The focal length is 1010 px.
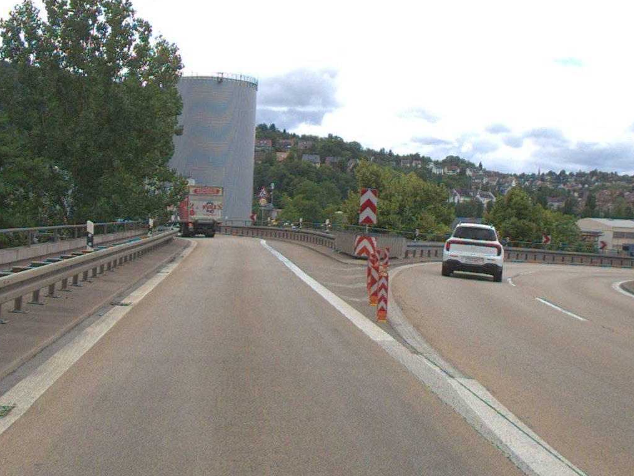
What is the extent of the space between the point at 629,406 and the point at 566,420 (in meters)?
1.21

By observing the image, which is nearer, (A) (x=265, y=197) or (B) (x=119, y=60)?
(B) (x=119, y=60)

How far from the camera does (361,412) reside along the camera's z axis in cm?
812

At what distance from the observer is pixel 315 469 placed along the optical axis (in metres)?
6.27

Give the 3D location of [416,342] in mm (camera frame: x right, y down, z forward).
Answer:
(1230, 1244, 12684)

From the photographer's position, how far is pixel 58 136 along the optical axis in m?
44.0

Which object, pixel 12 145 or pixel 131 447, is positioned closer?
pixel 131 447

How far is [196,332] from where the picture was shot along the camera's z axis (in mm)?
13188

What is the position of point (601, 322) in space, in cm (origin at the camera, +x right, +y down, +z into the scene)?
(498, 141, 1808)

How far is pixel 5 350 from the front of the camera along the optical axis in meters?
10.3

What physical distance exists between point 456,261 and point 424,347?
1876 centimetres

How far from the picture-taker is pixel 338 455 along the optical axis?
6560 millimetres

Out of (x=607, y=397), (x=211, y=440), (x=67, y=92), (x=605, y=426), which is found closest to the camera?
(x=211, y=440)

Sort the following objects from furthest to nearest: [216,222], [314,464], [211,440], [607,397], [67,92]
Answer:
[216,222], [67,92], [607,397], [211,440], [314,464]

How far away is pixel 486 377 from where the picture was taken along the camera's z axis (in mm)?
10006

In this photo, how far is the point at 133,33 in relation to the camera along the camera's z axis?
44363 mm

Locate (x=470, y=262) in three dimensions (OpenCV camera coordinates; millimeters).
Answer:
(4596, 686, 30622)

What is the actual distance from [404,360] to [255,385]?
7.98 feet

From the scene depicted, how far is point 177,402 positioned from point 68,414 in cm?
98

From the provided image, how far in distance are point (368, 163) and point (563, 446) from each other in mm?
57832

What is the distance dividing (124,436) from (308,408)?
5.53ft

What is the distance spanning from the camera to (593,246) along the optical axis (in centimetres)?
7087

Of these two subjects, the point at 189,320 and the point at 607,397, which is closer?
the point at 607,397
